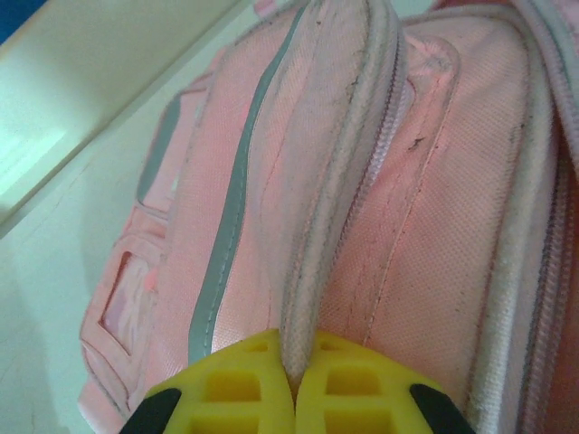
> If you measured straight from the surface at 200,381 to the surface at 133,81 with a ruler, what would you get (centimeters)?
Approx. 48.6 cm.
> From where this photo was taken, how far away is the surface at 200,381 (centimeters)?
Approx. 6.6 cm.
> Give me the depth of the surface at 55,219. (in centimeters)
Approx. 44.9 cm.
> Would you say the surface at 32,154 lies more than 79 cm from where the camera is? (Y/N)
N.
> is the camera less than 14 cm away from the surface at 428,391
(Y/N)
Y.
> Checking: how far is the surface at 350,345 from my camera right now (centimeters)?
Approx. 8.0 cm.
